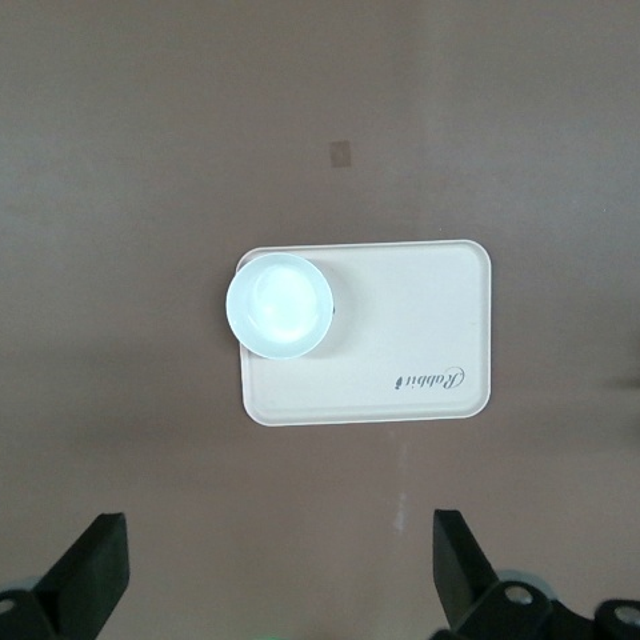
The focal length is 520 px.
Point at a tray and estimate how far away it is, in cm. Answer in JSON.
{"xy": [404, 354], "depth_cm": 63.8}
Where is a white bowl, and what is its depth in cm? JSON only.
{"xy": [279, 306], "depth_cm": 61.2}
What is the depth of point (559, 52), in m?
0.59
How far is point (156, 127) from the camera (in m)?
0.60
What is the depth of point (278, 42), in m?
0.59
